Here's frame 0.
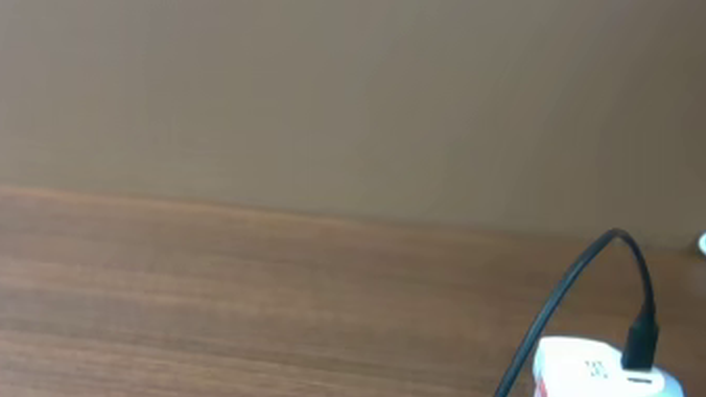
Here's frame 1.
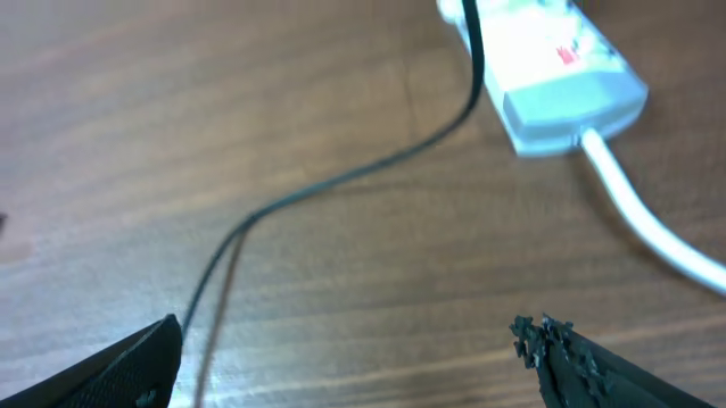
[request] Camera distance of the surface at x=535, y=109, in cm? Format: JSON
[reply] {"value_cm": 19.2}
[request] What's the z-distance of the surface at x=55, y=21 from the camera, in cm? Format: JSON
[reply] {"value_cm": 49.7}
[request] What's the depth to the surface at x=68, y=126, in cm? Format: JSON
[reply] {"value_cm": 36.1}
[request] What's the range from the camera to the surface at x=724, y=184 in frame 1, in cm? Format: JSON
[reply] {"value_cm": 16.5}
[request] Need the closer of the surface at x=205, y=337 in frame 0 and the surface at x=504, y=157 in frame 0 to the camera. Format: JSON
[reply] {"value": "surface at x=205, y=337 in frame 0"}
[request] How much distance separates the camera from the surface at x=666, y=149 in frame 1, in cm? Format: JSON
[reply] {"value_cm": 18.2}
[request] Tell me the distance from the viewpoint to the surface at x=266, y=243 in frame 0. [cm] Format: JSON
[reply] {"value_cm": 57.2}
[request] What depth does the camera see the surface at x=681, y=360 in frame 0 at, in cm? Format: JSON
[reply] {"value_cm": 46.3}
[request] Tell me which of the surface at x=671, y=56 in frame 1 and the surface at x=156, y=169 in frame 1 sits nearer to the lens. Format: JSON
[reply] {"value": "surface at x=671, y=56 in frame 1"}
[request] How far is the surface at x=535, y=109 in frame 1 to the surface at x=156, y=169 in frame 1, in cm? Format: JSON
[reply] {"value_cm": 26.5}
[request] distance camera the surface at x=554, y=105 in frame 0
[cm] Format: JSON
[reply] {"value_cm": 59.4}
